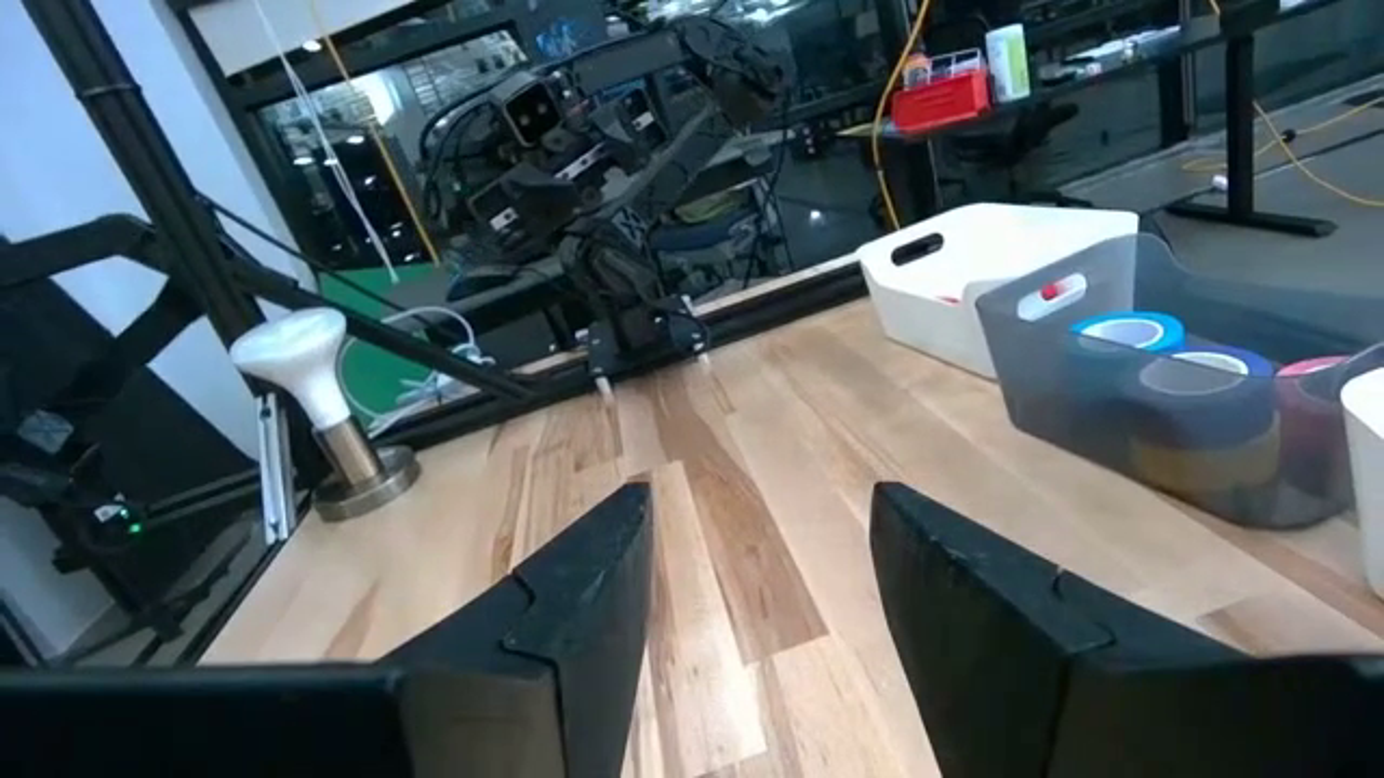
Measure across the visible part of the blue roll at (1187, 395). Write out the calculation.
True span ≈ 6.9 cm
Edges: (1127, 395), (1274, 395)
Span in pixels = 1274 − 1127 = 147 px
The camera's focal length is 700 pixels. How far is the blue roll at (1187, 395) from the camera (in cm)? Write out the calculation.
Distance from the camera = focal length × true span ÷ span in pixels = 700 × 6.9 ÷ 147 = 32.9 cm
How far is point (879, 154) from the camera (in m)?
2.612
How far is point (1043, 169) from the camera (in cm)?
379.1
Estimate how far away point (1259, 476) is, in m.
0.299
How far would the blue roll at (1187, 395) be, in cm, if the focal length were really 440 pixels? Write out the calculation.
Distance from the camera = focal length × true span ÷ span in pixels = 440 × 6.9 ÷ 147 = 20.7 cm
